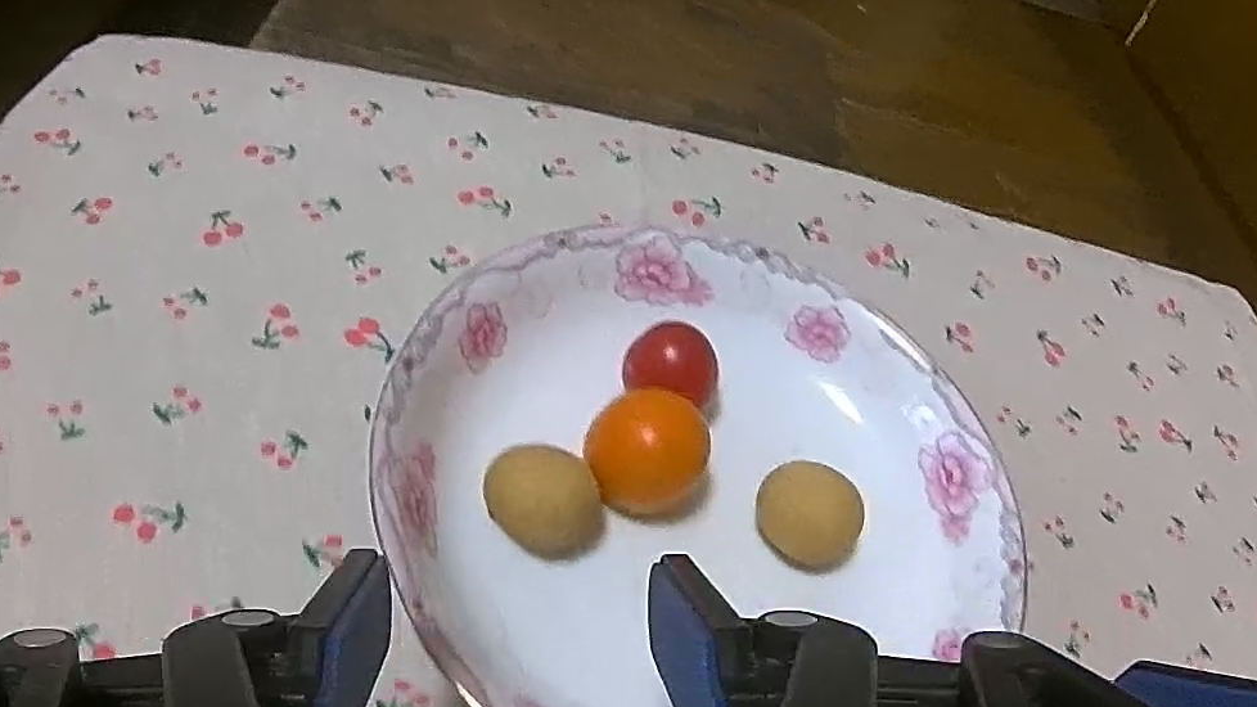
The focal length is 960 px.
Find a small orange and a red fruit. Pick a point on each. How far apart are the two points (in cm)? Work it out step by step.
Small orange: pixel (645, 446), depth ≈ 24.6 cm
Red fruit: pixel (674, 359), depth ≈ 27.0 cm
Offset in the image plane ≈ 2.5 cm
Depth offset = 27.0 - 24.6 = 2.4 cm
Straight-line distance = √(offset in the image plane² + depth offset²) = √(2.5² + 2.4²) = 3.5 cm
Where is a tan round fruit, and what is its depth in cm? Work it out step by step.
Position in the image: (810, 509)
Opposite edges: (785, 559), (831, 468)
Span in pixels = √((831 - 785)² + (559 - 468)²) = 102 px
Actual span ≈ 2.8 cm
Distance = focal length · actual span / span in pixels = 960 · 2.8 / 102 = 26.4 cm
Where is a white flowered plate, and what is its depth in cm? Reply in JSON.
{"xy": [517, 352], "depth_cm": 27.9}
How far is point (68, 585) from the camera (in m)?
0.219
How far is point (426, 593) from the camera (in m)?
0.211
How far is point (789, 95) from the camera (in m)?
0.445
